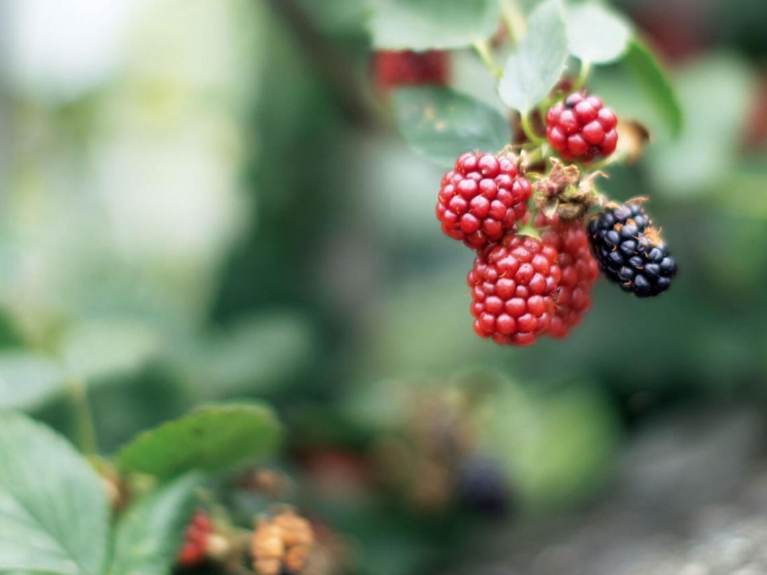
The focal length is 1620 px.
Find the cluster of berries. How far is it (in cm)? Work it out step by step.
Position in the image: (554, 239)
Edge pixels: (514, 344), (584, 93)
Size in the image = sqrt((584 - 514)**2 + (344 - 93)**2) = 261 px
Actual size ~ 4.3 cm
Depth = focal length * actual size / size in the image = 1620 * 4.3 / 261 = 26.7 cm
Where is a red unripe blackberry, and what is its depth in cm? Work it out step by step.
Position in the image: (570, 274)
Edge pixels: (565, 336), (572, 221)
Size in the image = sqrt((572 - 565)**2 + (336 - 221)**2) = 115 px
Actual size ~ 2.0 cm
Depth = focal length * actual size / size in the image = 1620 * 2.0 / 115 = 28.2 cm
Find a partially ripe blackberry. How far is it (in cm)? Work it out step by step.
Position in the image: (514, 289)
Edge pixels: (502, 341), (526, 235)
Size in the image = sqrt((526 - 502)**2 + (341 - 235)**2) = 109 px
Actual size ~ 1.8 cm
Depth = focal length * actual size / size in the image = 1620 * 1.8 / 109 = 26.8 cm
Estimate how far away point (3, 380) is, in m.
0.358
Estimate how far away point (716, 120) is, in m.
0.401
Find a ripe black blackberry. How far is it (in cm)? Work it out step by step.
Position in the image: (631, 250)
Edge pixels: (601, 212), (662, 291)
Size in the image = sqrt((662 - 601)**2 + (291 - 212)**2) = 100 px
Actual size ~ 1.7 cm
Depth = focal length * actual size / size in the image = 1620 * 1.7 / 100 = 27.5 cm
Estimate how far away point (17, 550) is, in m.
0.292
